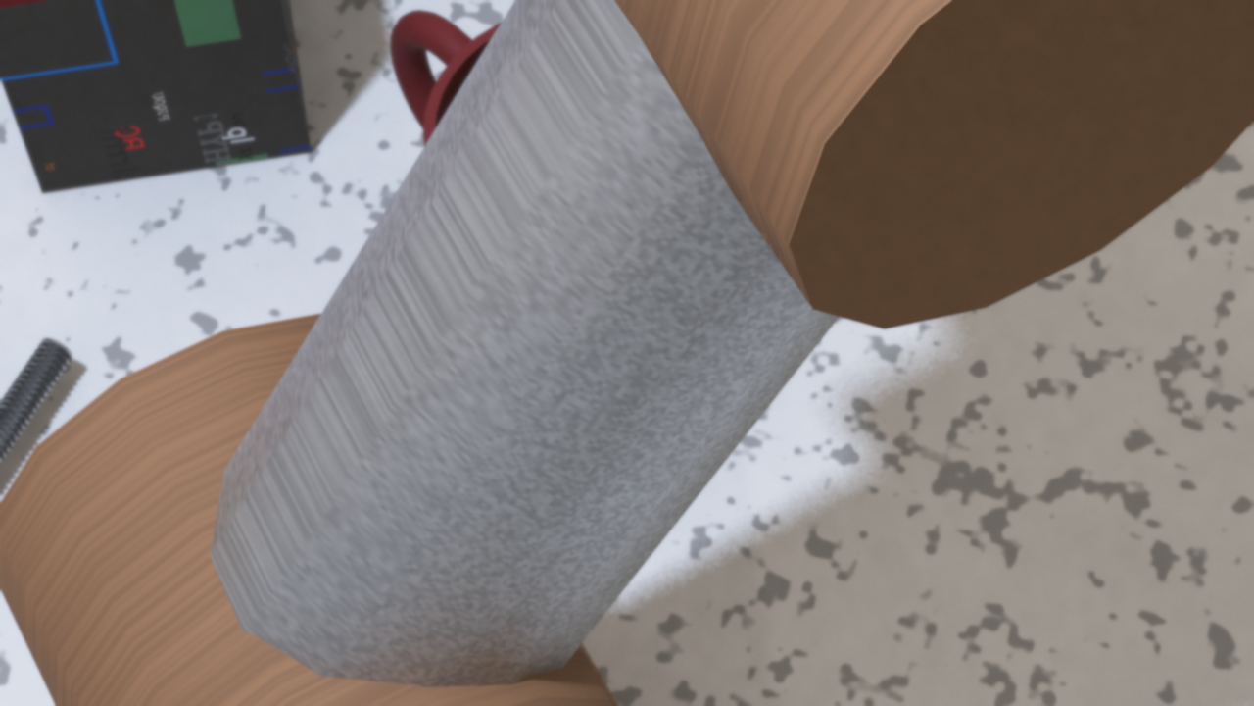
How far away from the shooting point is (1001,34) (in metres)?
0.354

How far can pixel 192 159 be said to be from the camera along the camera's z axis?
2.484ft

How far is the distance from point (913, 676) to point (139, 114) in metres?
0.263

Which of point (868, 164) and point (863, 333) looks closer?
point (868, 164)

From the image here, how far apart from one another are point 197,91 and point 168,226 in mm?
44

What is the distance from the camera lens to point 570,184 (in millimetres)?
411

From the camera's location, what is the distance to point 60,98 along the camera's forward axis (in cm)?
72.3

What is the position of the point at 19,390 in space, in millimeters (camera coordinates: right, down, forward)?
(-163, 10, 707)

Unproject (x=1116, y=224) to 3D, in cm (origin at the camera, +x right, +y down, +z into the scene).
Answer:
(7.8, -2.1, 42.0)

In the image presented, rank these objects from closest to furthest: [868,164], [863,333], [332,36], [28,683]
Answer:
[868,164]
[28,683]
[863,333]
[332,36]

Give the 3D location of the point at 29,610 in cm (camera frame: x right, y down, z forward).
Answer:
(-11.7, 5.1, 51.9)

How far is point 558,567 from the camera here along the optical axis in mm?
458

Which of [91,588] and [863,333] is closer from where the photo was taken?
[91,588]

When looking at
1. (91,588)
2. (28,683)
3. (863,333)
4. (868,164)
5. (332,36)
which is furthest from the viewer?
(332,36)

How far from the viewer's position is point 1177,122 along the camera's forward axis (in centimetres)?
40.2

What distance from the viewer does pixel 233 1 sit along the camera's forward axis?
70.1cm

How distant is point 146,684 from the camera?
488 millimetres

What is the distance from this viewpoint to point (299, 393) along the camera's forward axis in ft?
1.540

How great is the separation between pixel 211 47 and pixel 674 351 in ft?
1.076

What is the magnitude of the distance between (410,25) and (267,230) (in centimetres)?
8.5

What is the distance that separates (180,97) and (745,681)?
0.225 metres

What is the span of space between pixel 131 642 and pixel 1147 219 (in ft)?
1.196
